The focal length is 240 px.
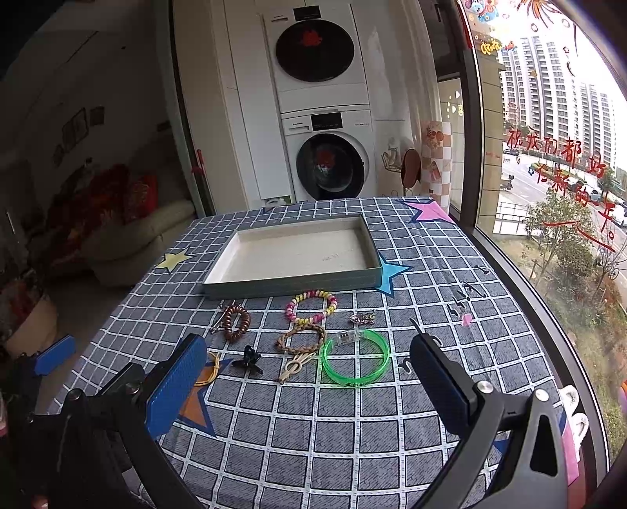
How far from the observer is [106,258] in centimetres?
124.1

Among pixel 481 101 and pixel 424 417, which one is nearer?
pixel 424 417

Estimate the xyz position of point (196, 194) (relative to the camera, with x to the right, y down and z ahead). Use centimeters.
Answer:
(-72.8, -47.9, 142.3)

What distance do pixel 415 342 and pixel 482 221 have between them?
4.794 feet

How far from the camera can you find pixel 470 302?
0.29 meters

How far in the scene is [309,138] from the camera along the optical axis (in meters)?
1.40

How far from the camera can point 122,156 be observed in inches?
75.20

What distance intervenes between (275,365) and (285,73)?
65.05 inches

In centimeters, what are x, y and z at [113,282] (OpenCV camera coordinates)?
(-140.4, 10.7, 133.7)

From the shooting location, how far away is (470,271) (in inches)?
13.54

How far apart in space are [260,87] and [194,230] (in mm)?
1217

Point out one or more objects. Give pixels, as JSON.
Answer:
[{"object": "green bangle", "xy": [355, 362]}]

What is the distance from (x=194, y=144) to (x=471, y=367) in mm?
1585

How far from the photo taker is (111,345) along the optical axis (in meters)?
0.32

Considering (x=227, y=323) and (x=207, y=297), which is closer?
(x=227, y=323)

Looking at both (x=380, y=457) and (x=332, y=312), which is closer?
(x=380, y=457)

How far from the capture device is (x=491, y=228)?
1.11 meters

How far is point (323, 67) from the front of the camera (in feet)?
3.72
